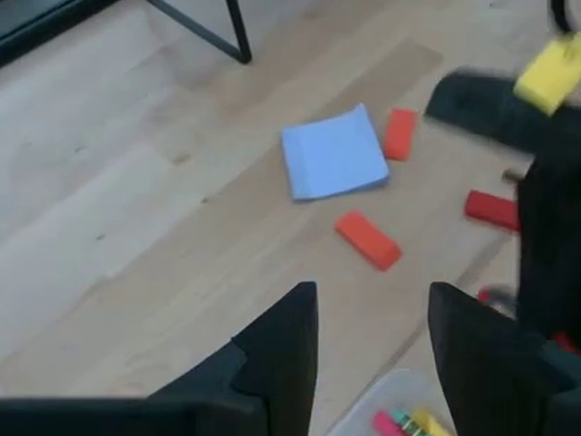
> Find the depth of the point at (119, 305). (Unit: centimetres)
33.7
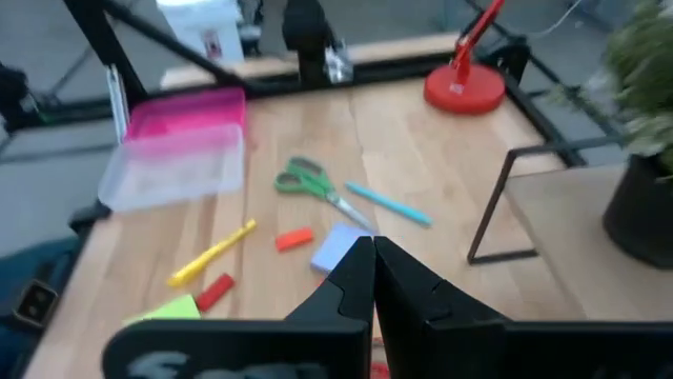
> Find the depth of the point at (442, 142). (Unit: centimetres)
56.9
